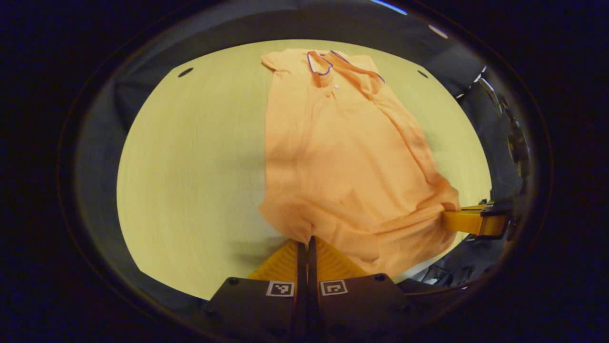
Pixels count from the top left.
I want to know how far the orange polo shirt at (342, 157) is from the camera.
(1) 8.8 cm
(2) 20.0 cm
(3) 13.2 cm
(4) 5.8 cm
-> 2
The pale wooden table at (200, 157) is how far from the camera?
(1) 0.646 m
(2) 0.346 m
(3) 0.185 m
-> 3
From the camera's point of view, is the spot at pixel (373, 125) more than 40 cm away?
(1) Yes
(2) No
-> 2
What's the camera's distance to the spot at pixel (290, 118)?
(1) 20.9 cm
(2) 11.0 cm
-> 1
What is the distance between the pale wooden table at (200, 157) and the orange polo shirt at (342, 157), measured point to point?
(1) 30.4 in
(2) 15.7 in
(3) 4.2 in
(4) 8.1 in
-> 4
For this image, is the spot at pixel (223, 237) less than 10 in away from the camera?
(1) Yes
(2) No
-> 1
